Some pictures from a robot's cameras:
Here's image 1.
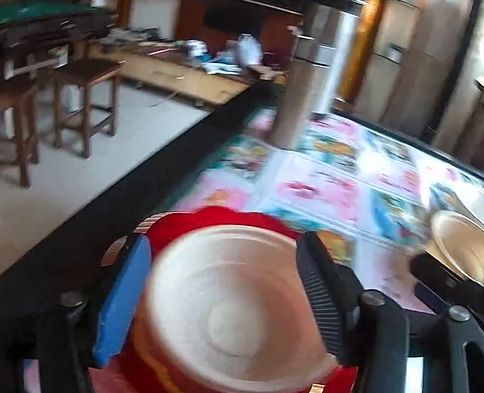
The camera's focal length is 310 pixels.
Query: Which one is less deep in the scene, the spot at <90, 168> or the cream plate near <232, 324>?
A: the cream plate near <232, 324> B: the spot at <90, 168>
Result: A
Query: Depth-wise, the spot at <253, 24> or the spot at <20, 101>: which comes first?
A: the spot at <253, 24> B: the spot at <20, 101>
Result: B
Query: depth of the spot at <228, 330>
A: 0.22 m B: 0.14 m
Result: A
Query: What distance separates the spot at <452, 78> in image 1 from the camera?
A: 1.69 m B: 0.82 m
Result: A
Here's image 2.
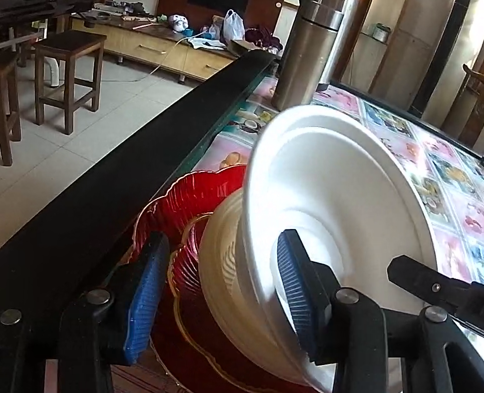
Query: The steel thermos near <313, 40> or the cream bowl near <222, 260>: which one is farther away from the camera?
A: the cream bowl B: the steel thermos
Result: B
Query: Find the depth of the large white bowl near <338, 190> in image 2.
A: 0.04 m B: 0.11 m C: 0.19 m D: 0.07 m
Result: C
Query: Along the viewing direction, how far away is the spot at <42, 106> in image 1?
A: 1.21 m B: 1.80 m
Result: B
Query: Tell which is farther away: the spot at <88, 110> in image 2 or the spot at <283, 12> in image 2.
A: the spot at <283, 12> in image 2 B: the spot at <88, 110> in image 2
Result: A
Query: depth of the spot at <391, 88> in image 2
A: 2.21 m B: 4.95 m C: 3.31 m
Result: A
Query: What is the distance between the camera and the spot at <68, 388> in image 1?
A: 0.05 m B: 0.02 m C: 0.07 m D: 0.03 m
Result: A
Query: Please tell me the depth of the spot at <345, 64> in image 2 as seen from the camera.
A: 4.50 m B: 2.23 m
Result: B
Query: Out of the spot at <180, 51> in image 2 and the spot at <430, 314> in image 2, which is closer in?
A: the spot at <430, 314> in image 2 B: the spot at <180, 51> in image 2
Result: A
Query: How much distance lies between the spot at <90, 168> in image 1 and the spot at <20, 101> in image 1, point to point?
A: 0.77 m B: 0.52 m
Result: B
